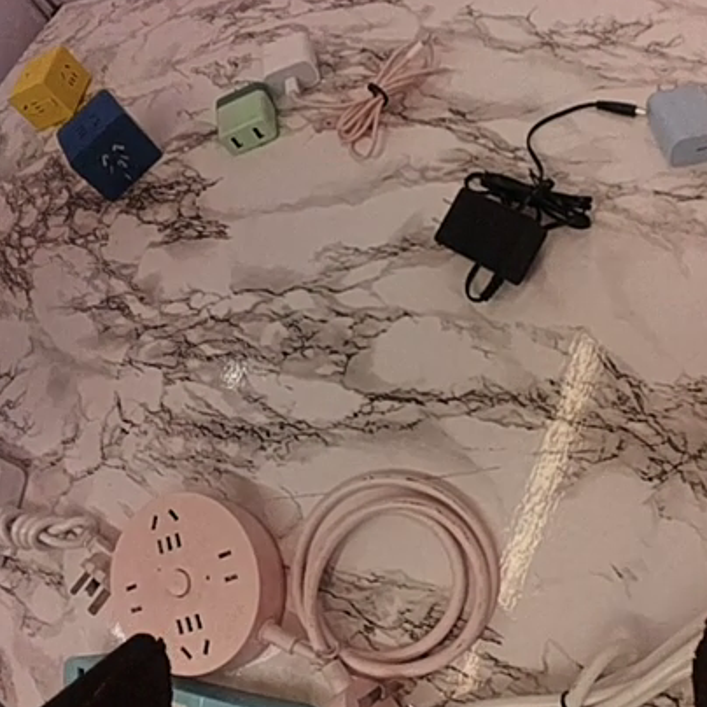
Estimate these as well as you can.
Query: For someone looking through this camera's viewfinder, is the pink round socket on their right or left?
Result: left
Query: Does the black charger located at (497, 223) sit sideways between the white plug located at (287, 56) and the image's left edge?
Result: no
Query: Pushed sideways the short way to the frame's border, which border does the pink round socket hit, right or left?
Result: left
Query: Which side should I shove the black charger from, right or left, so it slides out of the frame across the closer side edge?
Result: left
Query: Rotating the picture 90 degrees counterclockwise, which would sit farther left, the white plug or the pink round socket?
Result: the white plug
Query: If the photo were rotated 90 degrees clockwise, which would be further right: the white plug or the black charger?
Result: the white plug
